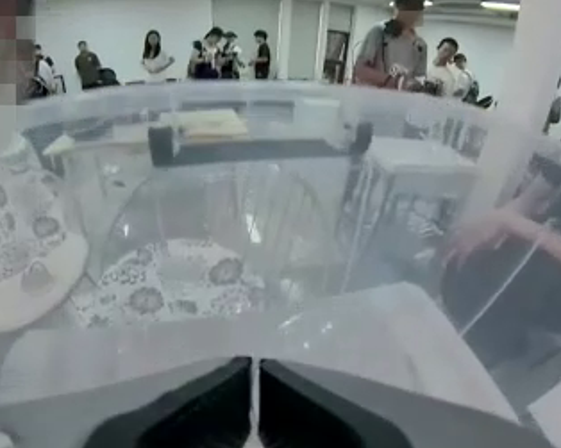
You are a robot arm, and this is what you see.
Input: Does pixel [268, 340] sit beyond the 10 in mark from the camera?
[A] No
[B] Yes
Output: [B]
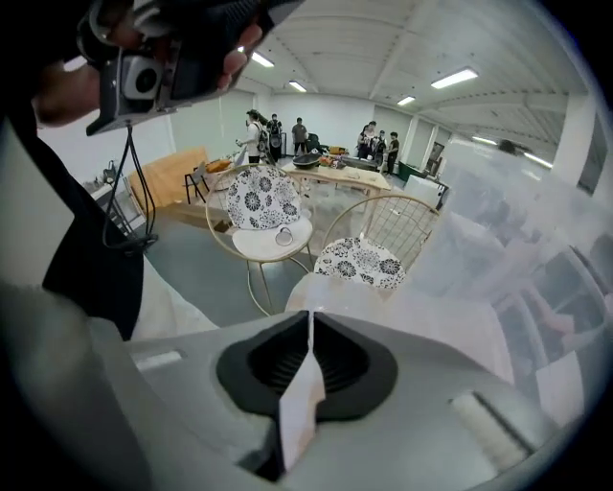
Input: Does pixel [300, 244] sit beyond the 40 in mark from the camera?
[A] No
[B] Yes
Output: [A]
